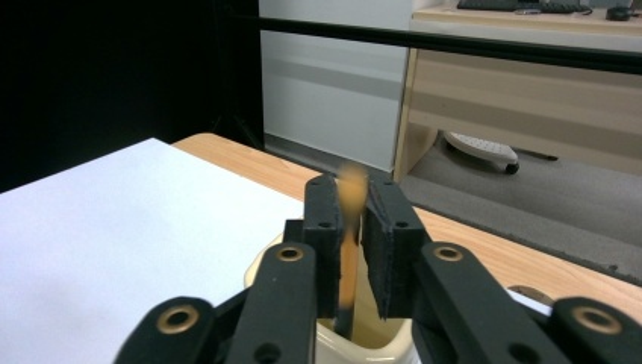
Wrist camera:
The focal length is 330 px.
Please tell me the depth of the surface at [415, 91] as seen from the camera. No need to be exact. 134 cm
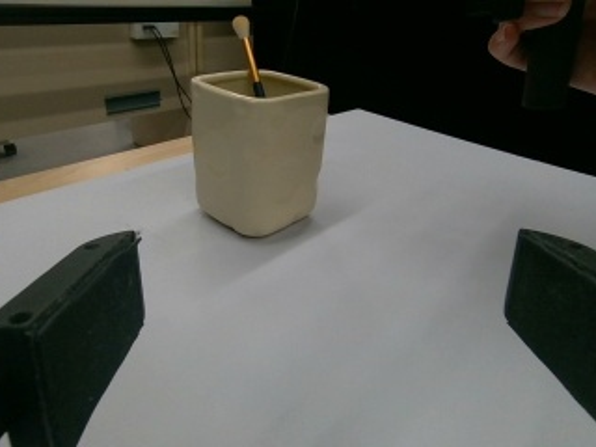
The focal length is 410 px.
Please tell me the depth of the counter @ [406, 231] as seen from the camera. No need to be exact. 34 cm
